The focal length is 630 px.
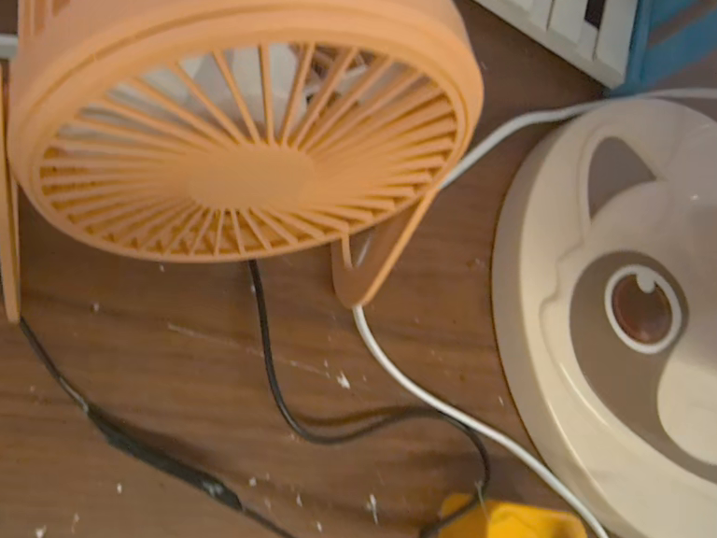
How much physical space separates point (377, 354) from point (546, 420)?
85 mm

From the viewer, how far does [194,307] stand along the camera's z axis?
0.259 meters

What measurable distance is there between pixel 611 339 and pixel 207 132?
243mm

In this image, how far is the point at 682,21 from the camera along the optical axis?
37.6 cm

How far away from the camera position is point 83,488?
22.1 cm

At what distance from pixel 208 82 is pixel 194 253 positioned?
7.9cm

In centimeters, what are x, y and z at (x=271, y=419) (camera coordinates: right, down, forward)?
(-3.9, 6.0, 26.9)

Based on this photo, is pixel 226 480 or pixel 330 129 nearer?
pixel 330 129

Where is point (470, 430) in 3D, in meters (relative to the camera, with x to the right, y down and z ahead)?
(0.048, 0.068, 0.311)

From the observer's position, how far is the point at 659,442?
1.079ft

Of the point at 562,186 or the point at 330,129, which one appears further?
the point at 562,186

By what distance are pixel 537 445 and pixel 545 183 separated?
117mm

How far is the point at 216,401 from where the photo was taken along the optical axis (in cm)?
25.7

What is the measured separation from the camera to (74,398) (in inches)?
8.81

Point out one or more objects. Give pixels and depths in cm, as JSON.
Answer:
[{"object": "orange fan", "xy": [243, 93], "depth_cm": 14.2}]

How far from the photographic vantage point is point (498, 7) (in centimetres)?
34.1

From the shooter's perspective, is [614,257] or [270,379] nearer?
[270,379]

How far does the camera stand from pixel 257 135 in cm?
15.5
